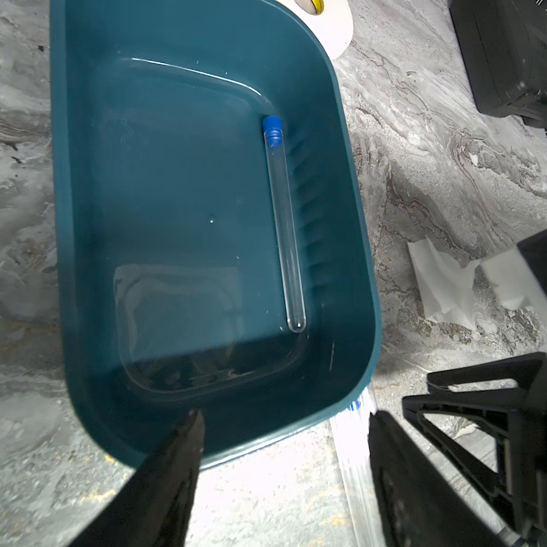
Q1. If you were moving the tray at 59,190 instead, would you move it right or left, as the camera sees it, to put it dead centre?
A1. right

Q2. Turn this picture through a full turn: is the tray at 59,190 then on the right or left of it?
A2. left

